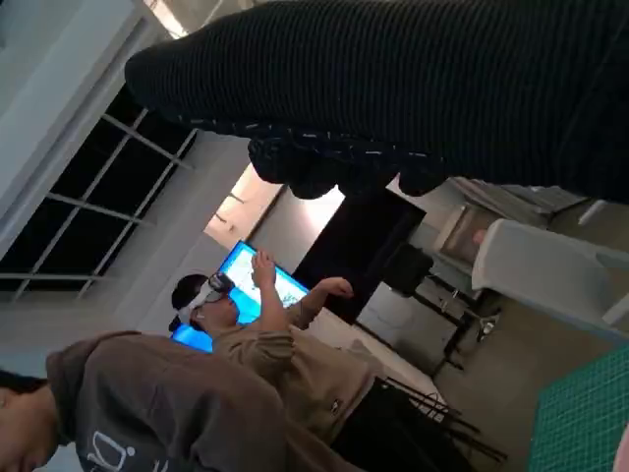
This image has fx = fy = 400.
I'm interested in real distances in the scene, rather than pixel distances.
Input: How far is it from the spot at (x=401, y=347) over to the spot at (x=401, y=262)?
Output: About 42.8in.
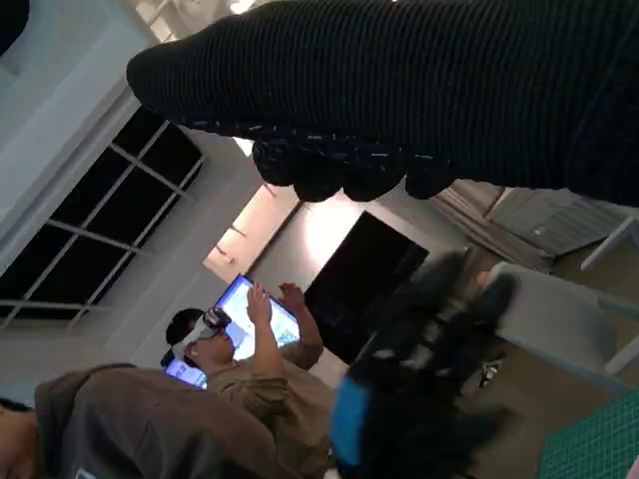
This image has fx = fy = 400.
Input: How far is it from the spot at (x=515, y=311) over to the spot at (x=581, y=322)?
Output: About 7.0in.
